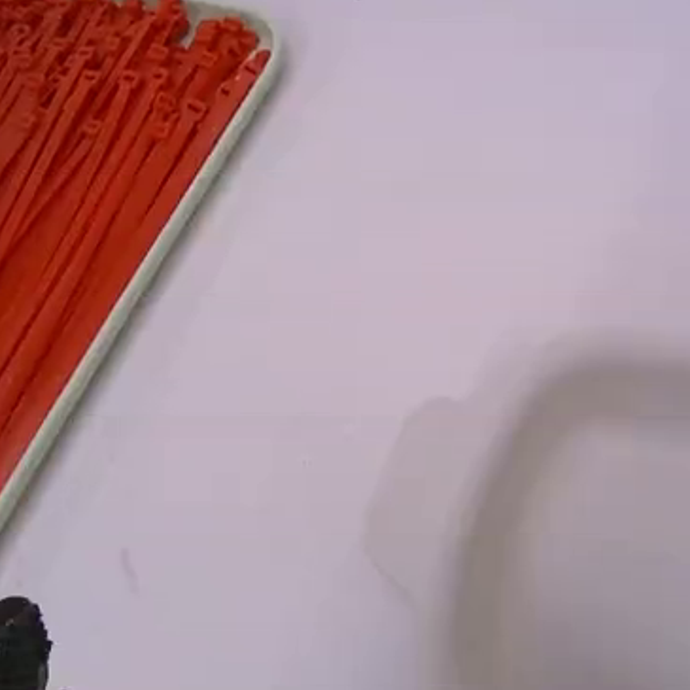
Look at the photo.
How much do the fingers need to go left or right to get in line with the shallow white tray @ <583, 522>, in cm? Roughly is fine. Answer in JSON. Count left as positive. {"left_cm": -6}
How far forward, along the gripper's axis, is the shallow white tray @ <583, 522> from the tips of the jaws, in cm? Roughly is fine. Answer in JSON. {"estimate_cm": 13}
